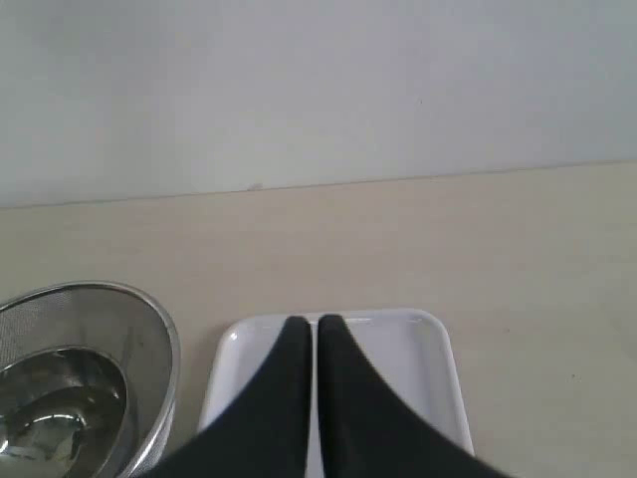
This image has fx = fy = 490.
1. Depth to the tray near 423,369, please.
15.9in
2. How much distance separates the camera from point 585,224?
20.2in
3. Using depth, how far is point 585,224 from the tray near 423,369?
9.8in
